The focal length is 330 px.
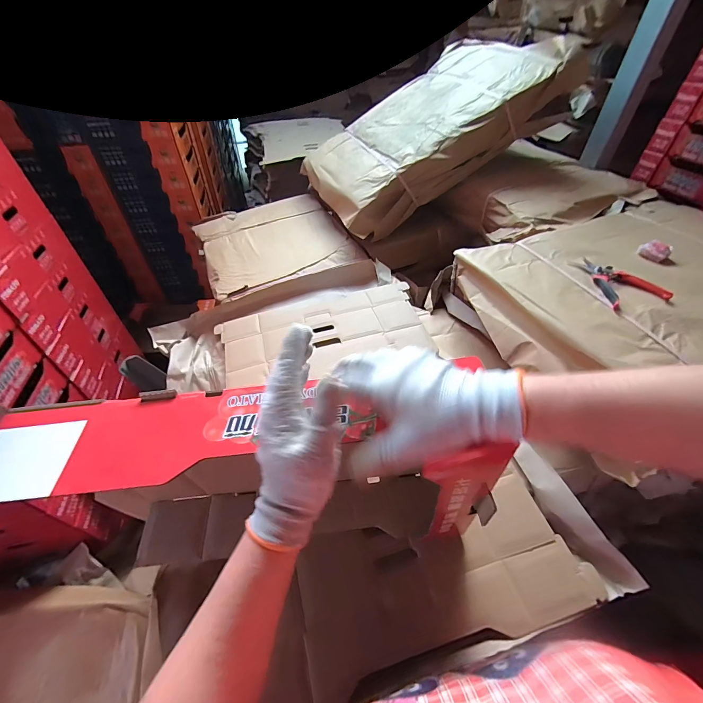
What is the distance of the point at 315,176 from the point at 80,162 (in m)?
0.867

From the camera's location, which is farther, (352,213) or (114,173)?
(114,173)

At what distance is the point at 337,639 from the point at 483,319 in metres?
0.591

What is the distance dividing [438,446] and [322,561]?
348mm

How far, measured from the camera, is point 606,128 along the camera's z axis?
106.2 cm

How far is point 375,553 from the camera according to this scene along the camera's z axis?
0.490 m

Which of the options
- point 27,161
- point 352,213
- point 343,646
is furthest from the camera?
point 27,161

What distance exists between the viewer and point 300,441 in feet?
0.770

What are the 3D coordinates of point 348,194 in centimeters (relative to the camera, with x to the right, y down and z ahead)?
(-1.1, -48.7, 103.4)

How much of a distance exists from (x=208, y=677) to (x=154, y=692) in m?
0.040

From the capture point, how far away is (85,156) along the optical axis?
3.982 feet

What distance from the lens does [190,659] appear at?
21.3 centimetres

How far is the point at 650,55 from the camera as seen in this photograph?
910 millimetres

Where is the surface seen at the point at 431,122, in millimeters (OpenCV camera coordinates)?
(252, -719, 1045)

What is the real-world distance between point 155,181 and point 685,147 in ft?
6.115

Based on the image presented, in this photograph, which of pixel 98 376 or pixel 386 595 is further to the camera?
pixel 98 376

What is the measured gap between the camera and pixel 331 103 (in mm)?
2278

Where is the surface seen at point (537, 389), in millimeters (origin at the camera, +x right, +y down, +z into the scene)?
(130, 27, 233)

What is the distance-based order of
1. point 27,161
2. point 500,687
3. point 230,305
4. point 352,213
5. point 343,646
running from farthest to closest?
point 27,161
point 352,213
point 230,305
point 343,646
point 500,687

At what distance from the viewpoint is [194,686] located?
203 mm

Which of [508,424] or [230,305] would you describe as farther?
[230,305]

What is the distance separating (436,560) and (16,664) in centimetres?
97.9

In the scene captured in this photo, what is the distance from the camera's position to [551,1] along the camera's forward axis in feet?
4.430
